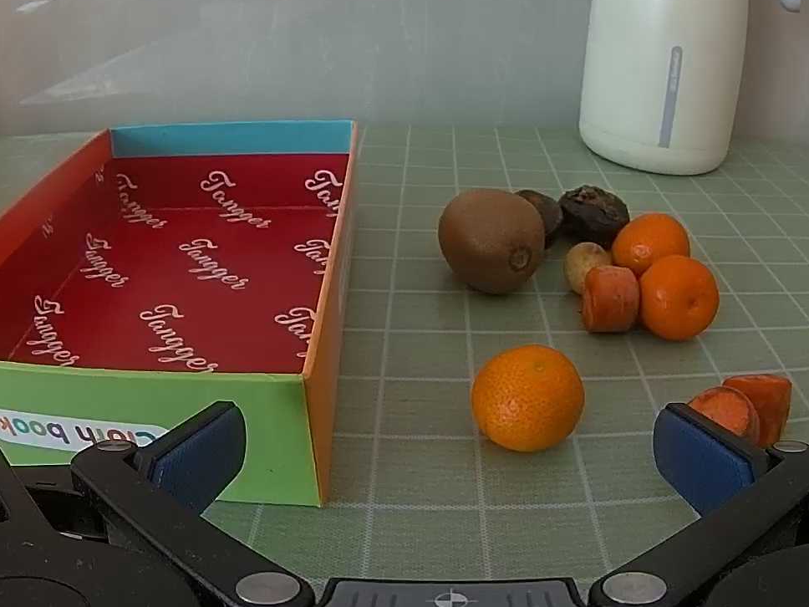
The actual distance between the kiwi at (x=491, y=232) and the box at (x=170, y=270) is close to 0.174 m.
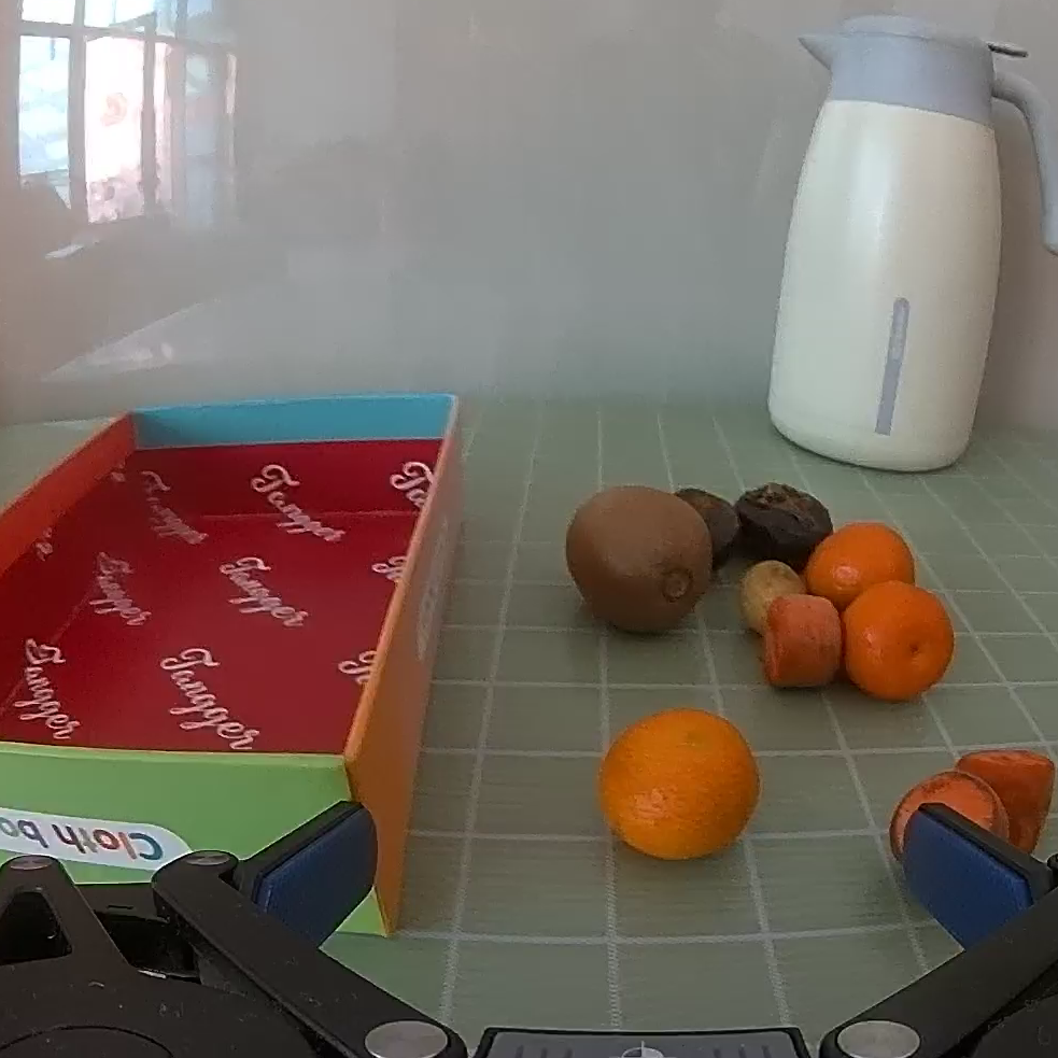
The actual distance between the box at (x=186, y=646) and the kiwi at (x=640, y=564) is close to 0.170 m.
